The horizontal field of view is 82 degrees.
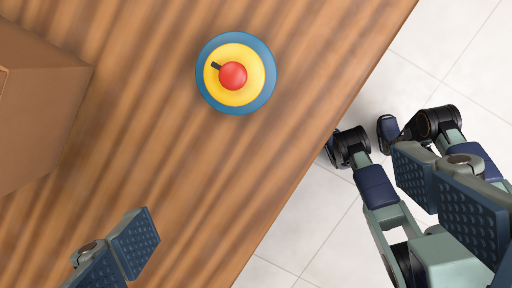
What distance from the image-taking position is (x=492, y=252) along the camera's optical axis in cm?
9.2

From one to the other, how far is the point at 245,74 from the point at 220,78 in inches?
1.45

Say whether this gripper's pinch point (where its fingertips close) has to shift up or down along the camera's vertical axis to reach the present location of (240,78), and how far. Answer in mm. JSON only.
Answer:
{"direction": "up", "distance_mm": 123}

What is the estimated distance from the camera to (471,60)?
1.286m

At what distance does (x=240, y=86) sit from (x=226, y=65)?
35 mm

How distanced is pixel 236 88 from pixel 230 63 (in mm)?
36

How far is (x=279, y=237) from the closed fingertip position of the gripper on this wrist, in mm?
1468

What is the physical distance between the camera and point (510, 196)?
0.093 meters

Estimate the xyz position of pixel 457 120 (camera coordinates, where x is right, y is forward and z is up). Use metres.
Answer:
(0.595, 0.877, 0.069)

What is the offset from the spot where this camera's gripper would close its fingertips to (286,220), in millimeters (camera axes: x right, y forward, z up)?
(150, 1361, -364)

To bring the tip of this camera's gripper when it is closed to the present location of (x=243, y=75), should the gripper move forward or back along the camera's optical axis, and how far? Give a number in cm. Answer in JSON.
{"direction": "forward", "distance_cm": 25.9}

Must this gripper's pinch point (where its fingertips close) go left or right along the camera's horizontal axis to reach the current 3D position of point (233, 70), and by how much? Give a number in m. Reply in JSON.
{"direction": "left", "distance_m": 0.039}

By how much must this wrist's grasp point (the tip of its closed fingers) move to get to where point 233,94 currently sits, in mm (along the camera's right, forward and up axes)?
(-41, 284, 105)

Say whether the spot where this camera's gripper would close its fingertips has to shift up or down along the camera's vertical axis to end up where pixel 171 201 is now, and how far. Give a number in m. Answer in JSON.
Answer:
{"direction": "down", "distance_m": 0.083}

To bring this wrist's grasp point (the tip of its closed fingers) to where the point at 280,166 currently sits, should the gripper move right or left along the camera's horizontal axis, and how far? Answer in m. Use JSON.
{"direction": "right", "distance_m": 0.039}

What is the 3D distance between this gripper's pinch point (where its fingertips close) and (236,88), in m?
0.290

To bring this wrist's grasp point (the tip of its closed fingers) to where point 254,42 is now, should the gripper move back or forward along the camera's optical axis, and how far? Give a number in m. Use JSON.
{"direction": "forward", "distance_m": 0.290}

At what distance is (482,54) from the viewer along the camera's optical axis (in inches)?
50.29

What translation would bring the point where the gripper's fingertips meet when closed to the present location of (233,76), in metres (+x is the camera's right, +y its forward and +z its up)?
(-0.039, 0.260, 0.126)

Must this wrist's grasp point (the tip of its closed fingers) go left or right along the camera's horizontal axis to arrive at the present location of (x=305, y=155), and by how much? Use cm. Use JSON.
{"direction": "right", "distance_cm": 8.3}
